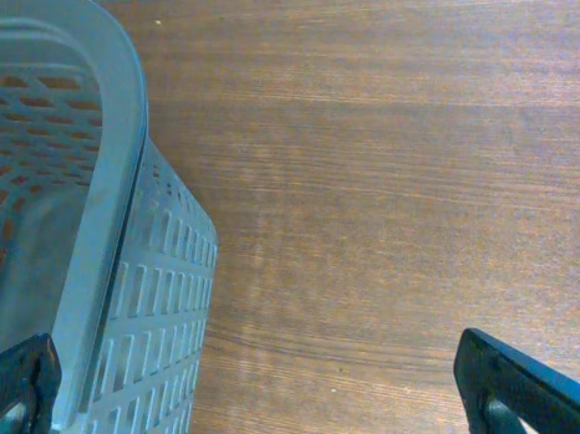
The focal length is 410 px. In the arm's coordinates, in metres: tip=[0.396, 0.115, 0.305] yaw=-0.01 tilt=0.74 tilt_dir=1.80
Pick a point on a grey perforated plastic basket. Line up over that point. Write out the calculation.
Grey perforated plastic basket: at (14, 166)
Where the gripper would land: (327, 326)
Error right in the picture ≈ -0.287 m
Error up in the picture ≈ 0.147 m
Picture right, in the arm's axes = (cos(yaw), sin(yaw)) = (cos(-0.01), sin(-0.01)) = (1.000, -0.010)
Picture up, in the arm's axes = (-sin(yaw), cos(yaw)) = (0.010, 1.000)
Move = error right × picture right + error up × picture up = -0.287 × (1.000, -0.010) + 0.147 × (0.010, 1.000) = (-0.286, 0.150) m
Goal = tip + move = (0.396, 0.115) + (-0.286, 0.150) = (0.110, 0.265) m
Distance to move = √((-0.286)² + 0.150²) = 0.323 m
Lined up before the move (within 0.02 m)? 0.323 ≥ 0.02, so no
